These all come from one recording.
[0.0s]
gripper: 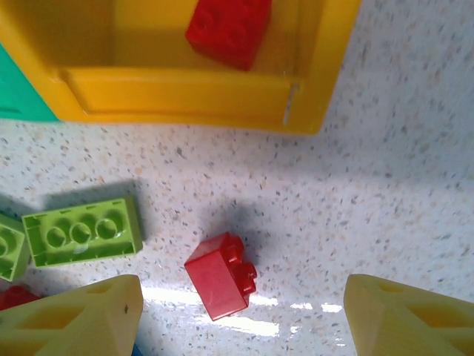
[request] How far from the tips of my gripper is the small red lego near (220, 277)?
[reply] 0.044 meters
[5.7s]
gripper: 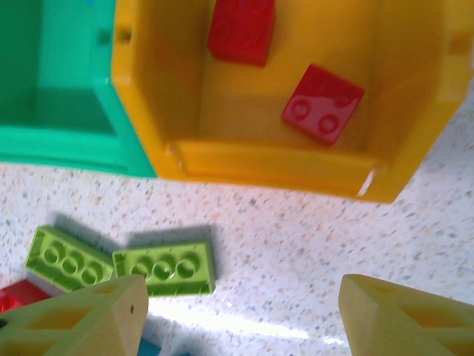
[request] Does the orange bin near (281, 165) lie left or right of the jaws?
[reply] right
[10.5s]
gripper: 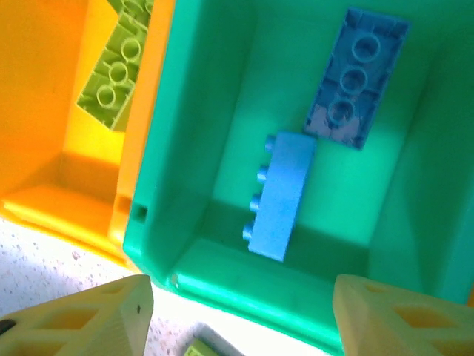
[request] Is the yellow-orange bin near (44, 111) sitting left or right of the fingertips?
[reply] left
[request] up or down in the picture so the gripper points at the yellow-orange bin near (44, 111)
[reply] up
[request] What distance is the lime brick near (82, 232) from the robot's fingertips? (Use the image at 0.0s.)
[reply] 0.117 meters
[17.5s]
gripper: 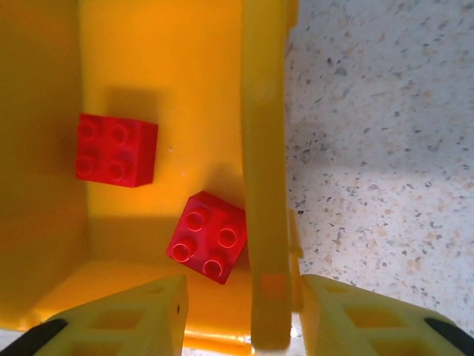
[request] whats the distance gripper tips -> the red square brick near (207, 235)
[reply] 0.042 meters
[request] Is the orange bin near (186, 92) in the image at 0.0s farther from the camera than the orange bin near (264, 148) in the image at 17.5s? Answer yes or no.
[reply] yes
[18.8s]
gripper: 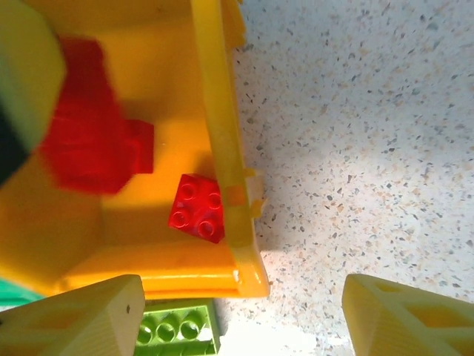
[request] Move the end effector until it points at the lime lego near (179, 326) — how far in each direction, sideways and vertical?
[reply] 0.039 meters left and 0.091 meters down
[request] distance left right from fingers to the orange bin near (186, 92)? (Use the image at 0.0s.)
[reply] 0.023 meters left
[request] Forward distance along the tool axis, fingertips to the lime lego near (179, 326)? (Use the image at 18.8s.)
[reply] 0.054 meters
